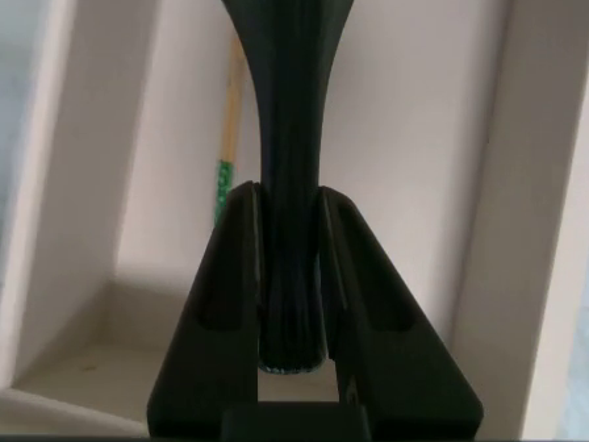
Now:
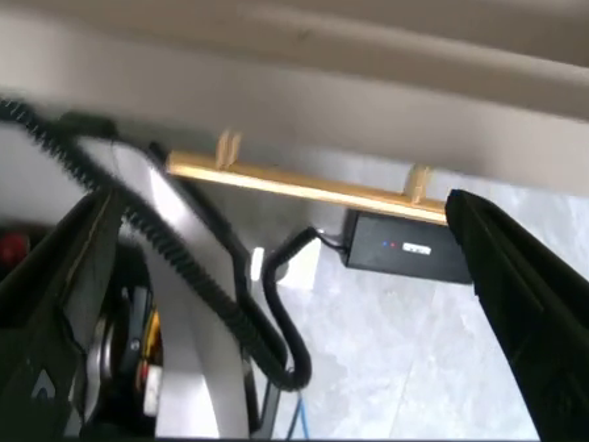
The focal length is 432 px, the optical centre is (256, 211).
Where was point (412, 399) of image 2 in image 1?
out of view
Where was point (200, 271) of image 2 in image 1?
out of view
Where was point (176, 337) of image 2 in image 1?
out of view
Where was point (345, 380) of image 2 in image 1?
out of view
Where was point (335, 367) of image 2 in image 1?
out of view
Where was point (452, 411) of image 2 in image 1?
out of view
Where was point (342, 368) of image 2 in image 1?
out of view
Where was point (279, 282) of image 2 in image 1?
out of view
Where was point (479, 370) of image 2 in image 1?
out of view
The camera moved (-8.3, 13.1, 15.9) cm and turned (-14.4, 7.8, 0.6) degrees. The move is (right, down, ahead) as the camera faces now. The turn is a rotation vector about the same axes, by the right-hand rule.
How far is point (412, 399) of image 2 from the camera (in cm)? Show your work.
In image 1: out of view, so can't triangulate
Depth by eye ≈ 78.3 cm
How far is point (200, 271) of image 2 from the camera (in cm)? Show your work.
In image 1: out of view, so can't triangulate
Depth by eye ≈ 42.9 cm
